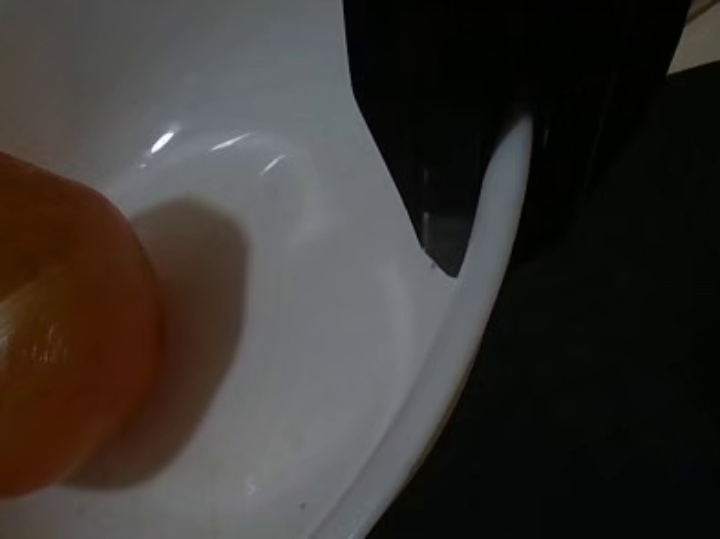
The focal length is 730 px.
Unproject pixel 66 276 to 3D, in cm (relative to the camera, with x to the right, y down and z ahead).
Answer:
(-4.7, 0.2, 12.4)

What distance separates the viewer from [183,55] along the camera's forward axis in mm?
168

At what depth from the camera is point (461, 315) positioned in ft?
0.24

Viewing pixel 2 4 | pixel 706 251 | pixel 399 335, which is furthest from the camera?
pixel 706 251

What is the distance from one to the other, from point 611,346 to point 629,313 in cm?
2.9

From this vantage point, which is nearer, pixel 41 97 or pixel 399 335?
pixel 399 335

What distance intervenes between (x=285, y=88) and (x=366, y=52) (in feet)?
0.29

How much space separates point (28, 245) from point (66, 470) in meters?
0.05

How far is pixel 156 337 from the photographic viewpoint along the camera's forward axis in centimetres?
13.9

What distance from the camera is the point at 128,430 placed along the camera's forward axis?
141 mm

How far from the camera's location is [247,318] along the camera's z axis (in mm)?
143

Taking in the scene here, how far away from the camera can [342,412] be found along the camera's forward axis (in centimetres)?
12.2

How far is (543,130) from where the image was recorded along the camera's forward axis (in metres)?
0.07

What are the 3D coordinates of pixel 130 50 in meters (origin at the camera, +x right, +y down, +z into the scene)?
(-0.050, -0.047, 0.171)

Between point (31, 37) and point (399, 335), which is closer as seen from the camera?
point (399, 335)

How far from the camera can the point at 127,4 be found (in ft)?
0.55

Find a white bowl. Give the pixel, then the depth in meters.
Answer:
(298, 355), 0.134 meters

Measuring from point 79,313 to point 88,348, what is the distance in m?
0.01
